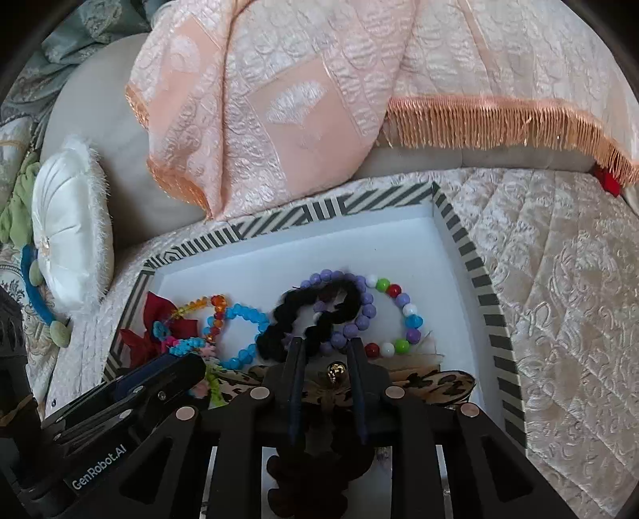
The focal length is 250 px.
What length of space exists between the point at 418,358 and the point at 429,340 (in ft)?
0.061

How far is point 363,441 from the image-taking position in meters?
0.064

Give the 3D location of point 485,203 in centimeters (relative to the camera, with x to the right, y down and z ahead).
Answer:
(15.7, -7.7, 18.9)

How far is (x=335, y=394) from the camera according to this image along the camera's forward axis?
12.1 cm

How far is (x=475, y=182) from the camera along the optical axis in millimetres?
208

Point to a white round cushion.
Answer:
(67, 236)

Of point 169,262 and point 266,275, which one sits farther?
point 169,262

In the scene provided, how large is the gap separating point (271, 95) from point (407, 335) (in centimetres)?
25.5

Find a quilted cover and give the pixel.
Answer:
(559,319)

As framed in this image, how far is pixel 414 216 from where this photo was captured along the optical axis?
0.640 feet

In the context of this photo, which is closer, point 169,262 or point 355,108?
point 355,108

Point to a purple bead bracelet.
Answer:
(363,324)

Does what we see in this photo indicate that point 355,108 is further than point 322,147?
No

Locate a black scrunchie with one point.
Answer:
[315,311]

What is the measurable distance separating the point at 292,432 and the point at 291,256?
0.556 feet

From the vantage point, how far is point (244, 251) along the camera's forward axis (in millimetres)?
240

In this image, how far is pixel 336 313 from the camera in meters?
0.154

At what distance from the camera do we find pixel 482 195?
0.196 m

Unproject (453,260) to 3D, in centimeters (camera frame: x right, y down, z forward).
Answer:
(9.4, -1.6, 15.9)

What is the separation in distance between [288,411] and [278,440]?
0.011m

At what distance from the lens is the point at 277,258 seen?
0.223 meters
